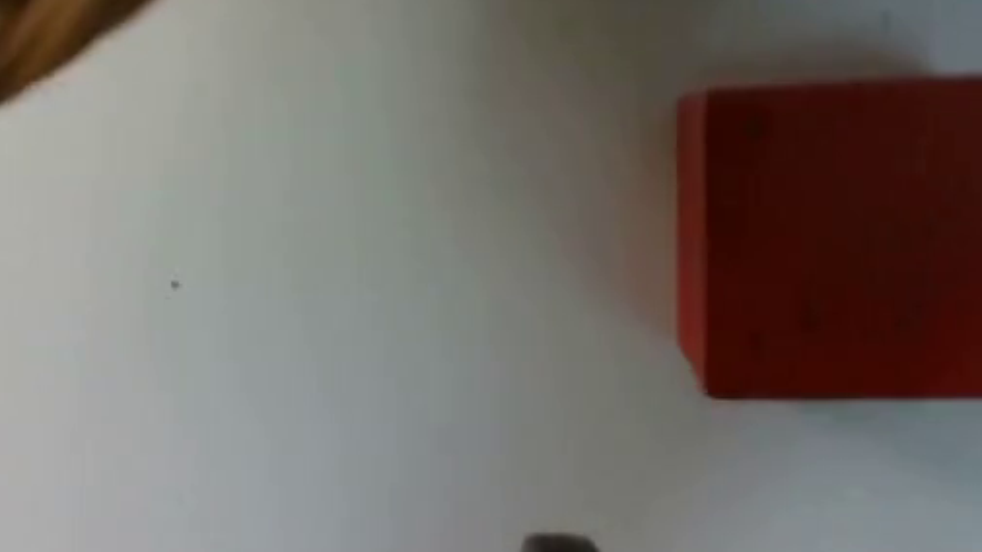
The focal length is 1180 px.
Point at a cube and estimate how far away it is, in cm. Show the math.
Position in the image: (833, 240)
Edges: (832, 82), (832, 397)
Size in pixels = 397 - 82 = 315 px
Physical size ≈ 4.7 cm
Depth = focal length × physical size / size in pixels = 1180 × 4.7 / 315 = 17.6 cm
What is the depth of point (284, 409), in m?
0.246
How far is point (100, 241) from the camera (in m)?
0.249
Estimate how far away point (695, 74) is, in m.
0.224
